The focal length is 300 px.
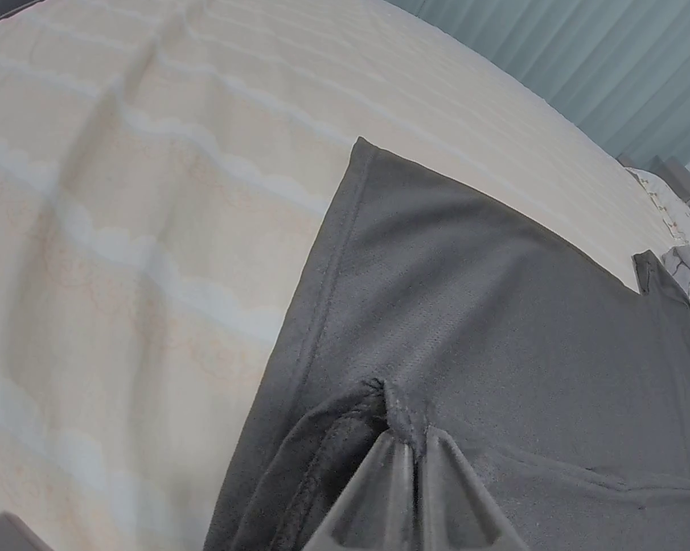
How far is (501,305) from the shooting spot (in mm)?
158

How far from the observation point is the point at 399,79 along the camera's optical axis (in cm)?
32.8

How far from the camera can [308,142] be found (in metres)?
0.20

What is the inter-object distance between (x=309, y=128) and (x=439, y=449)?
0.694ft

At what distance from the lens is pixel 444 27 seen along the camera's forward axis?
3.466 ft

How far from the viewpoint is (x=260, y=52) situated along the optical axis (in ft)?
0.84

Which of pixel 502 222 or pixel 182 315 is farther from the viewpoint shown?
pixel 502 222

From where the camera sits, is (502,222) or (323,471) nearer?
(323,471)

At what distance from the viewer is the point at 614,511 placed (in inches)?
3.94

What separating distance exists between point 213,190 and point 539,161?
0.43 meters

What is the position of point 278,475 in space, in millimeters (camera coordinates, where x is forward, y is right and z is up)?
(87, -25, -65)

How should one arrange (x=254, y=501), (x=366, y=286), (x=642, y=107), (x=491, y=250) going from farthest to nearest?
(x=642, y=107) → (x=491, y=250) → (x=366, y=286) → (x=254, y=501)

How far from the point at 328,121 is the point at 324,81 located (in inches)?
2.95

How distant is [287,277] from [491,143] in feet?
1.03

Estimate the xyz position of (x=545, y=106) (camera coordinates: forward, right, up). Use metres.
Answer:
(0.753, 0.638, 0.582)

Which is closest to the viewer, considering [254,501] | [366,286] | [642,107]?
[254,501]

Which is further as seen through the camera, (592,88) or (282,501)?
(592,88)

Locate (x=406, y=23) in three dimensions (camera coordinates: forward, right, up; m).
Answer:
(0.637, 0.127, 0.680)

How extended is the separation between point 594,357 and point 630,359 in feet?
0.22

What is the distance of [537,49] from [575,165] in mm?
1048

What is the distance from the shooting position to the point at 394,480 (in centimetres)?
6.2

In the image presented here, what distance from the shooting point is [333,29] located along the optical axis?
1.223 ft

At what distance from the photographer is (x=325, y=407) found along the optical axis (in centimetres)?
10.3
